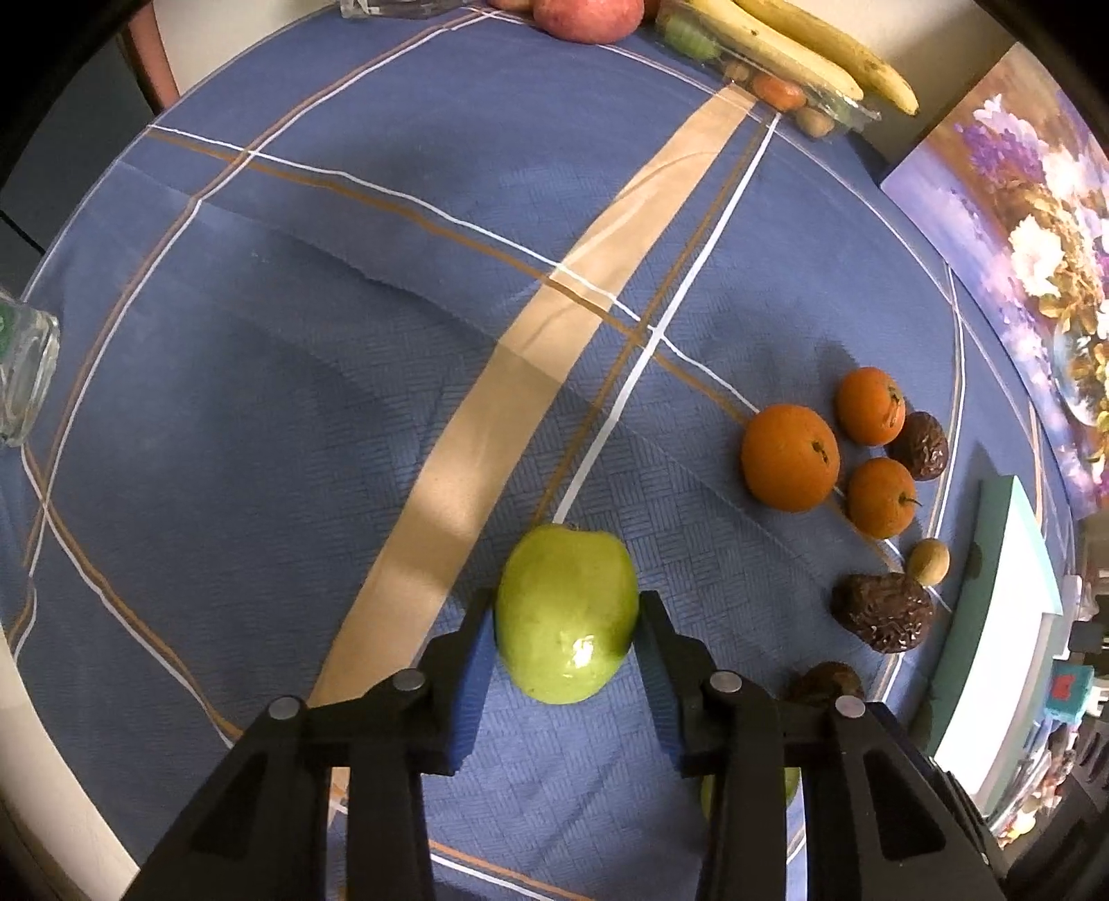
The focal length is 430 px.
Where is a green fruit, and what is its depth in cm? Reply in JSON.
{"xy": [568, 595], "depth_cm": 10.1}
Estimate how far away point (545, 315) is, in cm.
14.3
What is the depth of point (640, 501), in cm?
14.3
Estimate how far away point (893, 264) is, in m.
0.191
